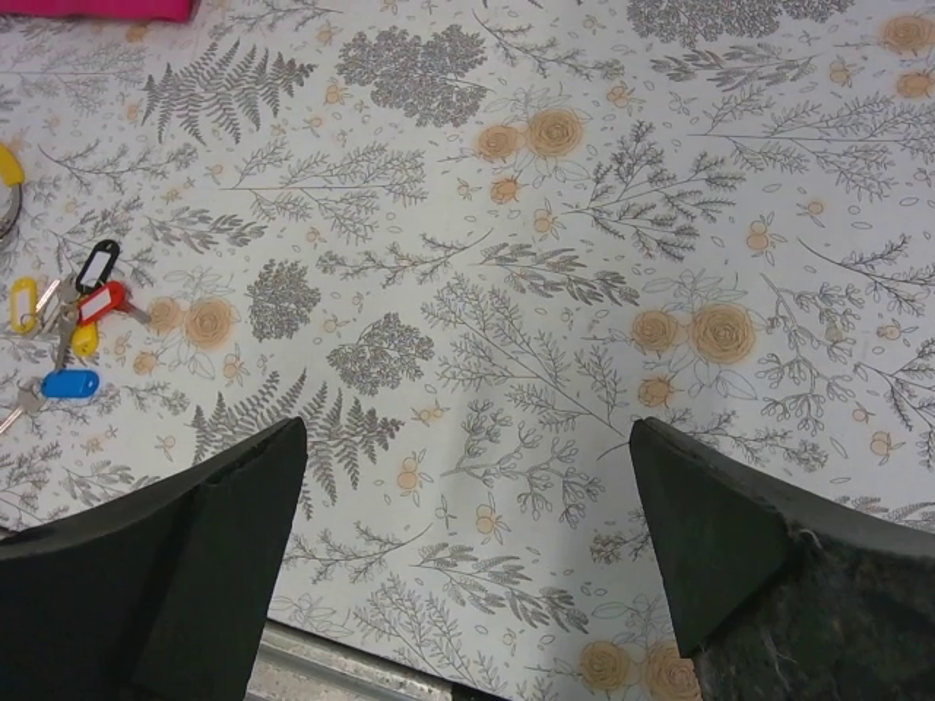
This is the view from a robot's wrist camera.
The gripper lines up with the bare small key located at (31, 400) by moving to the left.
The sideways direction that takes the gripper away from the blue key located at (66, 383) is right.
